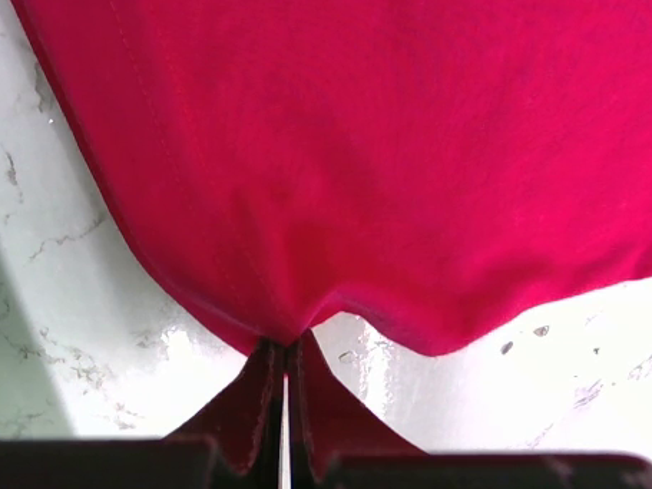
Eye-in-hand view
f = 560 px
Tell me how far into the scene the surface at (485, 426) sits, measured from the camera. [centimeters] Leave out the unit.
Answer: 20.6
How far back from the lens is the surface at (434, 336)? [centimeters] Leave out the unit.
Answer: 16.6
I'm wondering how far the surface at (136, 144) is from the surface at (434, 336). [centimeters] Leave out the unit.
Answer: 10.0
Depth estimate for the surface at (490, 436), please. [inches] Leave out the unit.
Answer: 8.3
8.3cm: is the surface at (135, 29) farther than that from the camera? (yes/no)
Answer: yes
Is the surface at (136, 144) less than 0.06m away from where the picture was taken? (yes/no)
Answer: no
